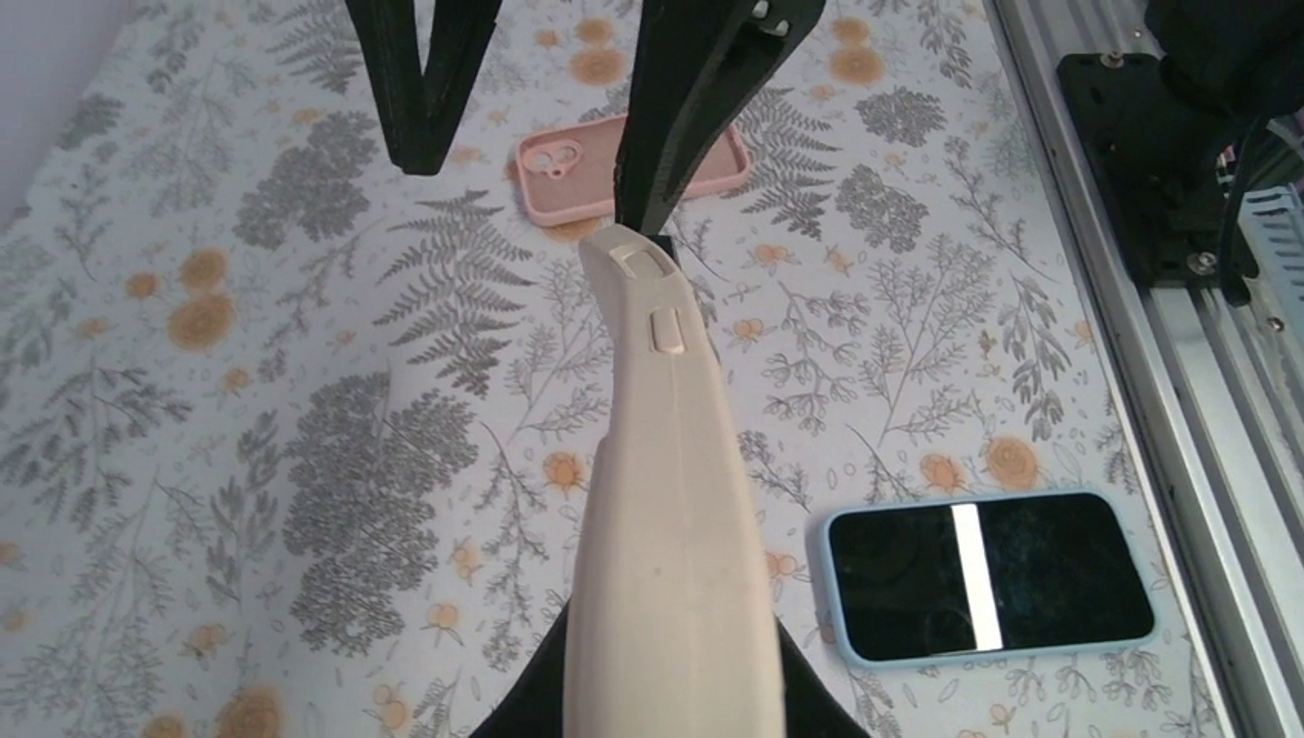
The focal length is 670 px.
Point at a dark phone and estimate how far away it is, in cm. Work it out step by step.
Location: (994, 575)
Endpoints: (831, 590), (1133, 564)
Size in the image = √((1133 - 831)² + (590 - 564)²) = 303 px
Physical size ≈ 14.8 cm
Distance from the camera = focal length × physical size / size in the image = 670 × 14.8 / 303 = 32.7 cm
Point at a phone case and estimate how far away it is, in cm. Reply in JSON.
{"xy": [563, 154], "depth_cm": 46.4}
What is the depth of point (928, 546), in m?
0.329
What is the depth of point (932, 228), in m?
0.431
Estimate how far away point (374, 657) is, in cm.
32.0
